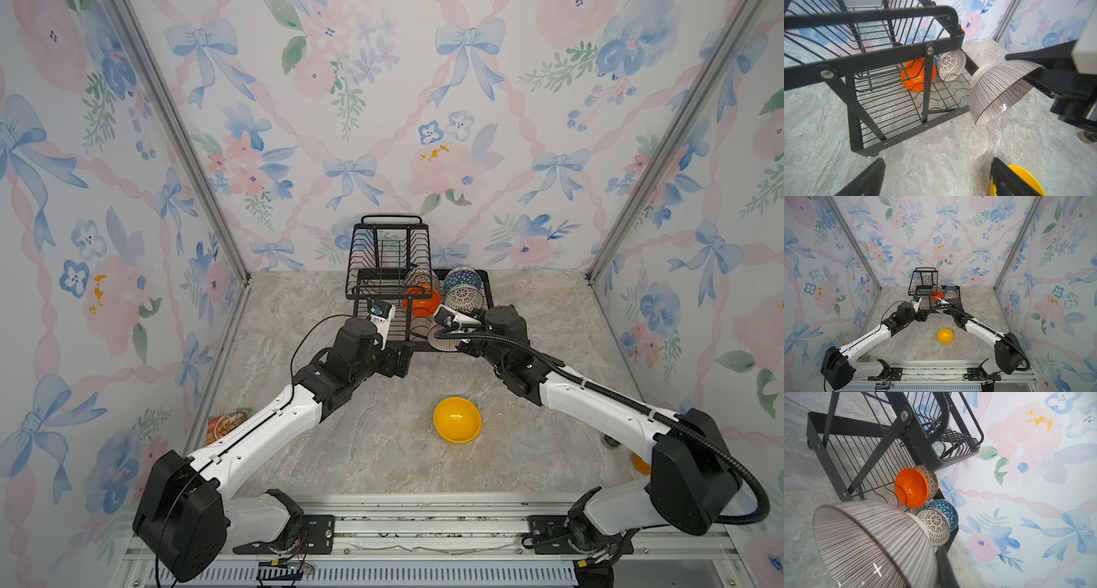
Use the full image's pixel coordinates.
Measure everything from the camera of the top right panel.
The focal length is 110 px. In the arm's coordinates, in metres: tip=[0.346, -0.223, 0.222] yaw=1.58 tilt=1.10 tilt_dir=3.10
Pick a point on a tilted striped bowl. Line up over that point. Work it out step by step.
Tilted striped bowl: pixel (999, 89)
Spot straight below the gripper: (928, 178)
Error right in the image ≈ 0.070 m
Error up in the image ≈ 0.067 m
Image right, in the arm's axes = (cos(yaw), sin(yaw)) = (cos(1.58), sin(1.58)) = (-0.009, 1.000)
Image up, in the arm's axes = (-sin(yaw), cos(yaw)) = (-1.000, -0.009)
Move = error right * image right + error up * image up = 0.070 * (-0.009, 1.000) + 0.067 * (-1.000, -0.009) = (-0.068, 0.069) m
Target = tip + move = (0.346, -0.223) + (-0.068, 0.069) = (0.278, -0.154) m
Distance to move = sqrt((-0.068)^2 + 0.069^2) = 0.097 m
Lined up to begin with (within 0.02 m)? 0.097 >= 0.02, so no
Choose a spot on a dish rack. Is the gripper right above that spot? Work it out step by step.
Dish rack: pixel (888, 55)
Spot straight below the gripper: (928, 178)
Error right in the image ≈ -0.052 m
Error up in the image ≈ 0.084 m
Image right, in the arm's axes = (cos(yaw), sin(yaw)) = (cos(1.58), sin(1.58)) = (-0.009, 1.000)
Image up, in the arm's axes = (-sin(yaw), cos(yaw)) = (-1.000, -0.009)
Move = error right * image right + error up * image up = -0.052 * (-0.009, 1.000) + 0.084 * (-1.000, -0.009) = (-0.084, -0.053) m
Target = tip + move = (0.346, -0.223) + (-0.084, -0.053) = (0.262, -0.276) m
Distance to move = sqrt((-0.084)^2 + (-0.053)^2) = 0.099 m
Lined up (within 0.02 m)? 0.099 >= 0.02, so no
